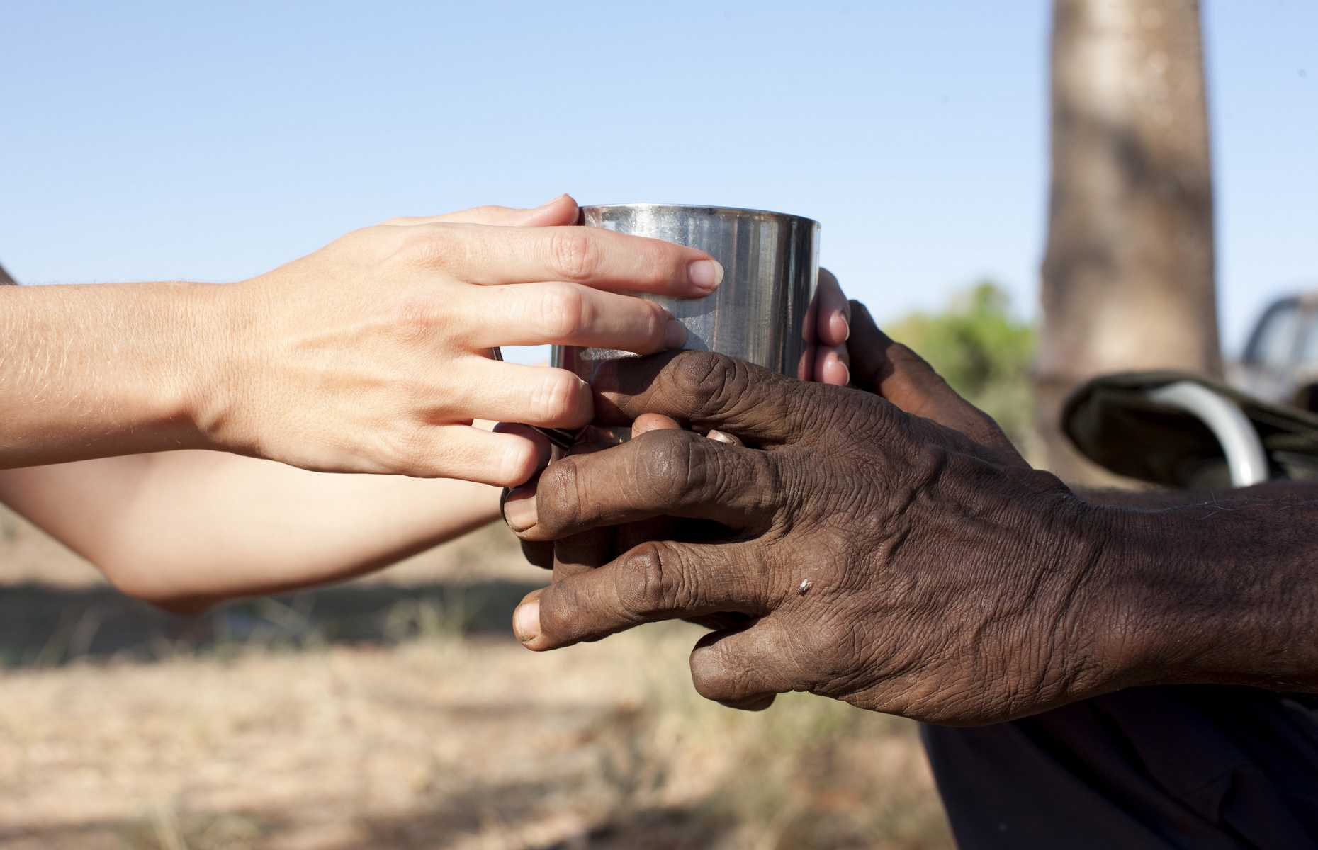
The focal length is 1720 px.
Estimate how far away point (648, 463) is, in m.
0.52
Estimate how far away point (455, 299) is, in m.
0.54
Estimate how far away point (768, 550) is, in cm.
53.6
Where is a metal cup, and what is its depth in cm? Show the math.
Position in the image: (743, 289)
Opposite edges: (583, 223), (812, 294)
Size in the image = sqrt((812 - 583)^2 + (294 - 223)^2) = 240 px
Actual size: about 7.9 cm
Distance from the camera = focal length * actual size / size in the image = 1720 * 7.9 / 240 = 56.6 cm
